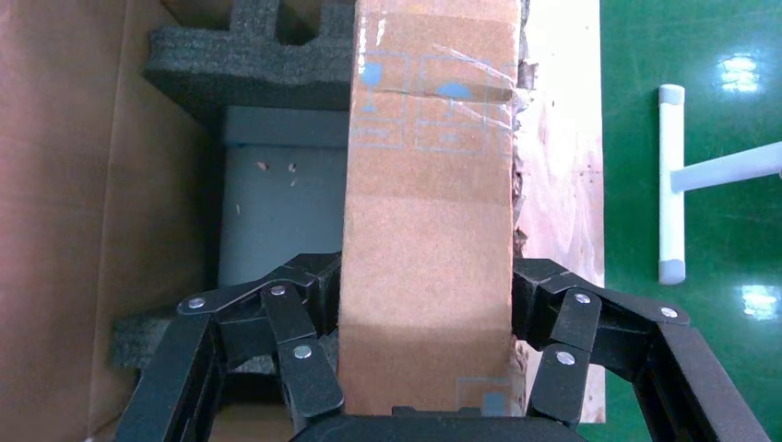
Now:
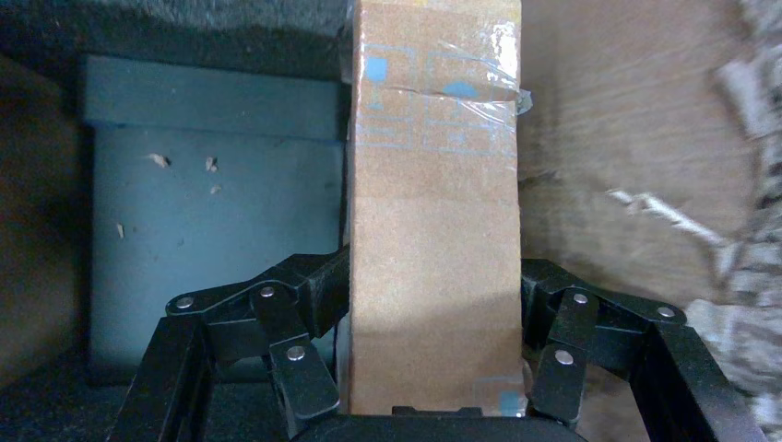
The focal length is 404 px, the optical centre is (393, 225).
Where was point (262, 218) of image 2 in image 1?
[323, 202]
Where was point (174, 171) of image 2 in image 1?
[270, 172]
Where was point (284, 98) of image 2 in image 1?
[338, 124]
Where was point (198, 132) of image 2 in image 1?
[286, 147]
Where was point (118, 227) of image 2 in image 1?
[237, 207]
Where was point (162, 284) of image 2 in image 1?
[261, 244]
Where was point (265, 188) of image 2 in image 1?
[325, 182]
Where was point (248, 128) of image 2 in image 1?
[316, 143]
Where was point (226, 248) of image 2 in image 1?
[300, 221]
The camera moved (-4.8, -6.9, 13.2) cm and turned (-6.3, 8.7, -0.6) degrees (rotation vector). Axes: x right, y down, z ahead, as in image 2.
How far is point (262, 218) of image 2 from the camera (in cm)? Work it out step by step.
Match in image 1: (323, 202)
Lens distortion: small
Without the rotation = (323, 202) rotated by (6.3, -8.7, 0.6) degrees = (257, 154)
Disparity in y = 154 − 218 = -64 px
Pixels from centre = 154 − 225 = -71 px
Depth = (focal length × move down − pixels from centre × move ahead) ÷ disparity = (404 × (-6.9) − (-71) × 13.2) ÷ (-64) = (-2787.6 − (-937.2)) ÷ (-64) = -1850.4 ÷ (-64) = 28.9 cm
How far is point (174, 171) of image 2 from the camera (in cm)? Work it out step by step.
Match in image 1: (270, 172)
Lens distortion: small
Without the rotation = (270, 172) rotated by (6.3, -8.7, 0.6) degrees = (196, 119)
Disparity in y = 119 − 171 = -52 px
Pixels from centre = 119 − 225 = -106 px
Depth = (focal length × move down − pixels from centre × move ahead) ÷ disparity = (404 × (-6.9) − (-106) × 13.2) ÷ (-52) = (-2787.6 − (-1399.2)) ÷ (-52) = -1388.4 ÷ (-52) = 26.7 cm
